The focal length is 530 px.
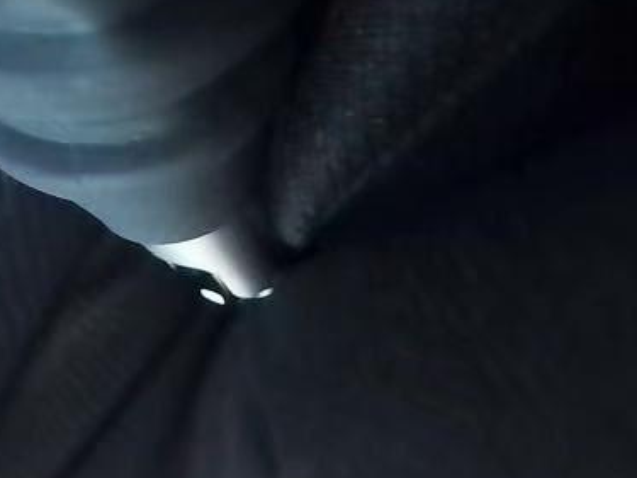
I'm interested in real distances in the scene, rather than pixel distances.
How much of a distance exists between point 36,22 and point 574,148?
5.6 centimetres

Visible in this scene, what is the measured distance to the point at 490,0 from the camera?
0.06 meters

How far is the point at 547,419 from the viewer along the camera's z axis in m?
0.05

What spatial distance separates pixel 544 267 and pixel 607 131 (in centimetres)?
1.7

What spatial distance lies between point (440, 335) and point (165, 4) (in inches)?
1.75

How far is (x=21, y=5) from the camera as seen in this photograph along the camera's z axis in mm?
43

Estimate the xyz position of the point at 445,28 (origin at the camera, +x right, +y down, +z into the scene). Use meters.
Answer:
(0.014, -0.023, 0.056)

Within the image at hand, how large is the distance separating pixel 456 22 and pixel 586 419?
0.04m

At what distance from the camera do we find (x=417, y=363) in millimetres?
61

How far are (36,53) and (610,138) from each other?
0.06m

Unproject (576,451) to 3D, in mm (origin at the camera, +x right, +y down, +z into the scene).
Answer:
(25, 20, 50)

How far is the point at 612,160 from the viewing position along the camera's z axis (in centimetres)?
5.7

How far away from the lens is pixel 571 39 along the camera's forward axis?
58 mm

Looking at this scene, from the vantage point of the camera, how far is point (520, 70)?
0.193 ft

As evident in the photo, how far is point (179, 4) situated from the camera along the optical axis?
1.99 inches

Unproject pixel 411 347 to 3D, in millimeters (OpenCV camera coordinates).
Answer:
(11, 13, 62)

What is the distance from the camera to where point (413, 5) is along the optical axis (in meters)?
0.06
